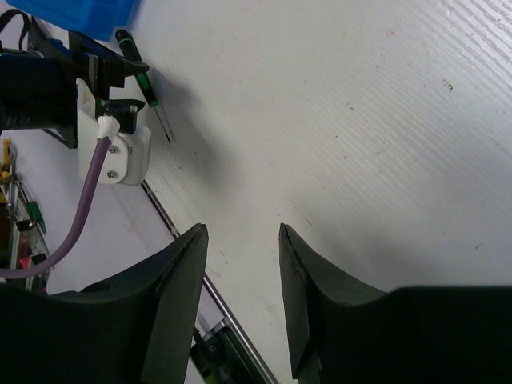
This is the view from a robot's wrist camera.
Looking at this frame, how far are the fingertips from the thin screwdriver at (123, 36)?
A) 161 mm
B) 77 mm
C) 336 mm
C
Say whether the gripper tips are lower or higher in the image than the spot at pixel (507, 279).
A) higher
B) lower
A
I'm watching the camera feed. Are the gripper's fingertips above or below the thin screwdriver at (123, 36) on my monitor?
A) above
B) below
B
